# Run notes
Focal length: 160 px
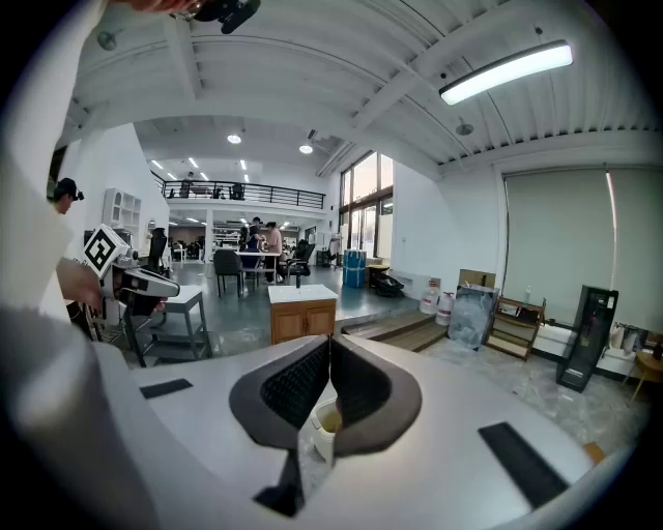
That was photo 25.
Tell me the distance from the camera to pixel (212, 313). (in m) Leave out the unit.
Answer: 1.72
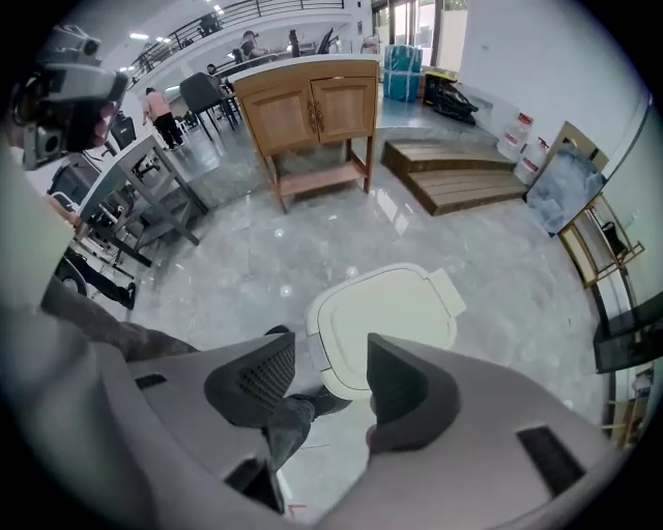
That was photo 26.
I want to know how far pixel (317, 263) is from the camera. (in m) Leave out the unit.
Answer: 0.79
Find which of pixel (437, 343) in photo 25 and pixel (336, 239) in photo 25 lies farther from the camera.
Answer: pixel (336, 239) in photo 25
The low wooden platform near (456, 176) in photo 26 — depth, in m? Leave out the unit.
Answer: 0.92
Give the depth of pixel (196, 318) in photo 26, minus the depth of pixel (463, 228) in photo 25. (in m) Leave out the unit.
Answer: -1.47
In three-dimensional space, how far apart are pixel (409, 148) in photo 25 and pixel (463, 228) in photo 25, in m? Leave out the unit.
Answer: 1.58
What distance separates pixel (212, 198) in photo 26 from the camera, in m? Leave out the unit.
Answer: 1.05
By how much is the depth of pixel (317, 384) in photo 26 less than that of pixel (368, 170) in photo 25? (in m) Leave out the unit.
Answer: 4.52
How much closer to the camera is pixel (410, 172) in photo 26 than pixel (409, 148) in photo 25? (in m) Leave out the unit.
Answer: 1.09
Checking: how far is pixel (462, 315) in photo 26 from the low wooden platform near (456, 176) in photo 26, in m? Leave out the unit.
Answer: 1.01
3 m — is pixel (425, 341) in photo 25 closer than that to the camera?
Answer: Yes.
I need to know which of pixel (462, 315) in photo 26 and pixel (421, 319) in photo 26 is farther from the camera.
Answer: pixel (462, 315) in photo 26
